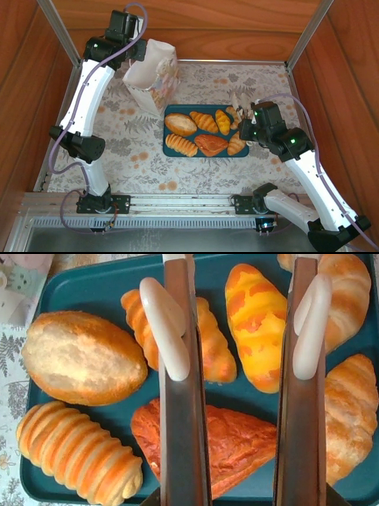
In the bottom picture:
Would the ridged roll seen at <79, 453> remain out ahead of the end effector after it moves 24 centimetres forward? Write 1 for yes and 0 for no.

0

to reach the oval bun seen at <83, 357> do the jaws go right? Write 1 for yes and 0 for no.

0

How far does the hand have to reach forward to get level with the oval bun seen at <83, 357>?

~23 centimetres

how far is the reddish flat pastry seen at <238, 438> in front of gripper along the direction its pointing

~16 centimetres

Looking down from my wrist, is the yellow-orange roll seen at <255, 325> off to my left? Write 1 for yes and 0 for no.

0

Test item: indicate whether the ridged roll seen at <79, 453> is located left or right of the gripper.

left

